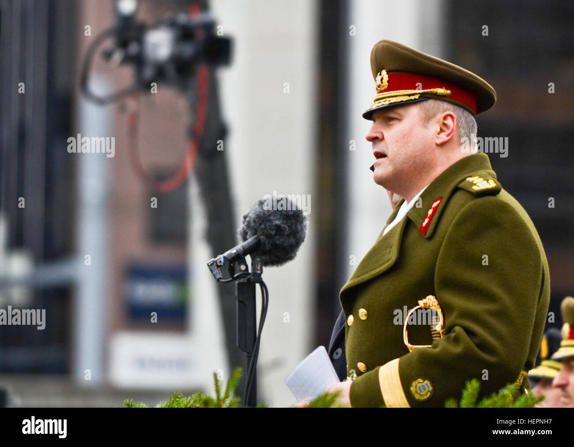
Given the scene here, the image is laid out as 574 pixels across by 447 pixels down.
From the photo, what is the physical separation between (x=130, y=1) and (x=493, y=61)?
20.3 meters

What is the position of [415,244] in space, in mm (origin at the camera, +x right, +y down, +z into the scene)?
(405, 65, 6566)

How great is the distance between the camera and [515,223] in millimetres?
6117

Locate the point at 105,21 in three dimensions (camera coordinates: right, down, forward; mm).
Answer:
(-3413, -3798, 39156)

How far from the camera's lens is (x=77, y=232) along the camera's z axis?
40.2 meters

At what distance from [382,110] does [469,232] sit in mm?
918

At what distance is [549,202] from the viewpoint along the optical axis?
3319 centimetres

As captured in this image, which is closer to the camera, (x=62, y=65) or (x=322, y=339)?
(x=322, y=339)

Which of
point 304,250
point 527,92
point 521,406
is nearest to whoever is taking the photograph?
point 521,406

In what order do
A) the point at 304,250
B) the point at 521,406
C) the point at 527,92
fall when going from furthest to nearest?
the point at 527,92, the point at 304,250, the point at 521,406

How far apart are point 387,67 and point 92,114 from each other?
31618mm

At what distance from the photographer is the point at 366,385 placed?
6.10 m

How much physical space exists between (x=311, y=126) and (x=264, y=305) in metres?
25.6

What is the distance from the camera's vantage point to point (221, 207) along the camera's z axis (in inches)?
454

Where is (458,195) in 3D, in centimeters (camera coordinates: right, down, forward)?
(54, -9, 650)

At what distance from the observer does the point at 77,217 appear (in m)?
40.4

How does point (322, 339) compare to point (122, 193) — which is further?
point (122, 193)

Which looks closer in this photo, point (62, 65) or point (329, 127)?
point (329, 127)

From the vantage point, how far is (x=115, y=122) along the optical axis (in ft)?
127

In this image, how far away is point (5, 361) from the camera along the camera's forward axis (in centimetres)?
3681

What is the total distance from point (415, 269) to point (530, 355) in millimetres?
463

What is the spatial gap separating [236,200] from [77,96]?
29356 mm

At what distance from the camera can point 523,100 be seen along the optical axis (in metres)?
36.5
